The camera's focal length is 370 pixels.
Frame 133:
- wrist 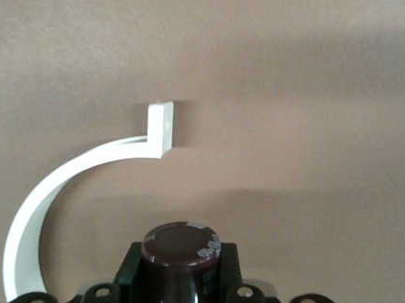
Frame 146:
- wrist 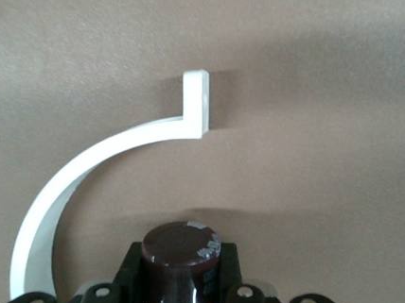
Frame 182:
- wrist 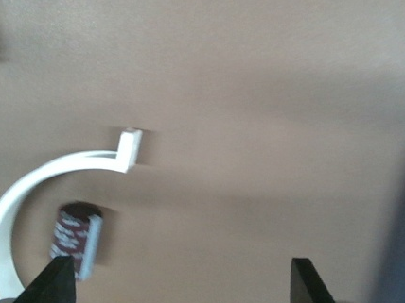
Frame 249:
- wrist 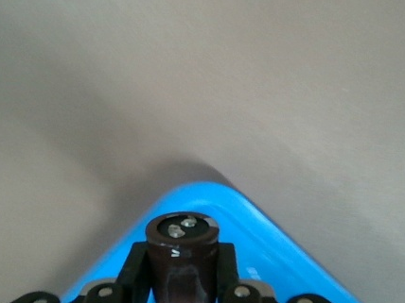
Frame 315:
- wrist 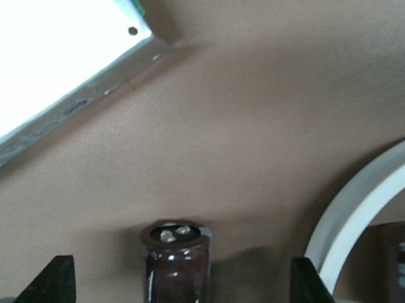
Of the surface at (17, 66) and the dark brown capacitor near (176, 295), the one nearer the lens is the surface at (17, 66).
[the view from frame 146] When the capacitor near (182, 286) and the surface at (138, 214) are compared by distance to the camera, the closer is the capacitor near (182, 286).
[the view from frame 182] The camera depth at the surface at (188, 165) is 26 cm.
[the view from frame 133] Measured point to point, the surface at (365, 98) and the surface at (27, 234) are 19 cm apart.
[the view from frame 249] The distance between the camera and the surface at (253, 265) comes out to 27 cm.
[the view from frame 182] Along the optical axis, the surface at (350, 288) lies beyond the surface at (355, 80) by 4 cm.
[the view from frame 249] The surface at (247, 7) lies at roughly 24 cm from the camera.
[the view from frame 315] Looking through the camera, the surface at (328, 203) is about 16 cm away.
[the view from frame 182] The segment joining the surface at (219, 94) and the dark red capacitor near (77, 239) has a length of 13 cm.
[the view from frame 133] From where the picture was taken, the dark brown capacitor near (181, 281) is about 13 cm away.
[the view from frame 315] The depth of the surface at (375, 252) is 16 cm.
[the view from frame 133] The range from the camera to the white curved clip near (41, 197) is 18 cm.
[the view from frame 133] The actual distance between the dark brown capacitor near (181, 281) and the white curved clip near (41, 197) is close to 9 cm.
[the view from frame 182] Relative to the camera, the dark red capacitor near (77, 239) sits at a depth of 24 cm.
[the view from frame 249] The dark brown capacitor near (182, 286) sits 14 cm from the camera.
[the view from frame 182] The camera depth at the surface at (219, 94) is 24 cm.
